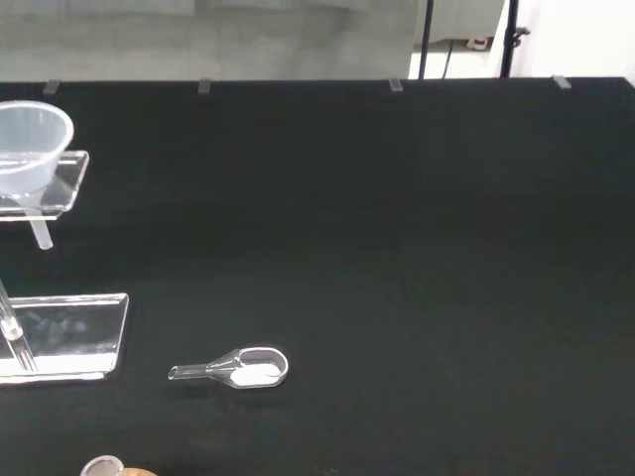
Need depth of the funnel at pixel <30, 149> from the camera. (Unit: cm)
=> The depth is 47.3 cm.
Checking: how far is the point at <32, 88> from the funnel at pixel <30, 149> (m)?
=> Around 0.534 m.
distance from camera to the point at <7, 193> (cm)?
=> 44.3 cm or so.
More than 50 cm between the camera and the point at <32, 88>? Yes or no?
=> Yes
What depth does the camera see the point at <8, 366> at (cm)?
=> Maybe 55.1 cm.
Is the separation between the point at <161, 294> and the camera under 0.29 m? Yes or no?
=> No
